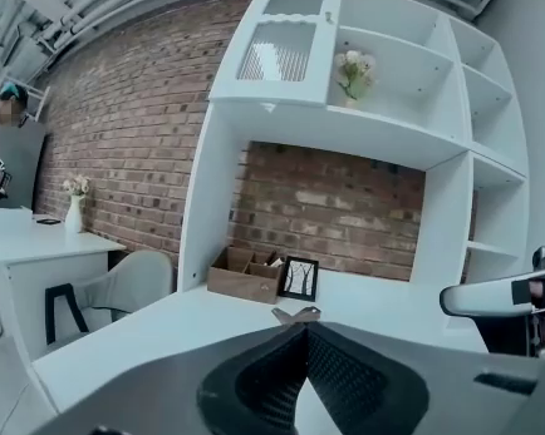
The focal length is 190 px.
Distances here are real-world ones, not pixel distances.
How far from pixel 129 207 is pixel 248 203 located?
25.61 inches

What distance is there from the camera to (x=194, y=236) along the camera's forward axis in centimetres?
49.7

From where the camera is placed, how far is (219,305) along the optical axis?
0.44m

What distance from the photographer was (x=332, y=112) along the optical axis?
413mm

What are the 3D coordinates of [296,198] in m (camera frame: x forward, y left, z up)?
(0.724, -0.093, 0.073)

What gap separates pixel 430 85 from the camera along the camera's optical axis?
482 millimetres

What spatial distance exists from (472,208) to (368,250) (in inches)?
19.73

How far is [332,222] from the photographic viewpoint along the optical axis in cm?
69.5

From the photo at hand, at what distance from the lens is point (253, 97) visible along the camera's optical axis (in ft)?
1.41

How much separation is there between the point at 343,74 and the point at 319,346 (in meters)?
0.72

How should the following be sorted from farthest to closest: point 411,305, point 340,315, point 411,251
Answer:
1. point 411,251
2. point 411,305
3. point 340,315

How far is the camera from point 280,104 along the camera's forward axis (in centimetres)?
43.4

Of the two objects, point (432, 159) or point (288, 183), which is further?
point (288, 183)

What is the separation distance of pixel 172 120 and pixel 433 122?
111.7cm

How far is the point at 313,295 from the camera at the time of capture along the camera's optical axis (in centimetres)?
53.0

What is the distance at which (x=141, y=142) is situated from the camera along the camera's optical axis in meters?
0.89

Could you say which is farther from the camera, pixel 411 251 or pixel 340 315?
pixel 411 251

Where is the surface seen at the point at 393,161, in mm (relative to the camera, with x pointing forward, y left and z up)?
(578, -422, 209)

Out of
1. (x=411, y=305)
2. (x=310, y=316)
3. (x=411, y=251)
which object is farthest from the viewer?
(x=411, y=251)

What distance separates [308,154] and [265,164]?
0.569 feet

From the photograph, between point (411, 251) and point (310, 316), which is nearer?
point (310, 316)

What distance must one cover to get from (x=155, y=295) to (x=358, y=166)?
950mm

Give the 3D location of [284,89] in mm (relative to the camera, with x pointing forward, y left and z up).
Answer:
(412, -21, 308)
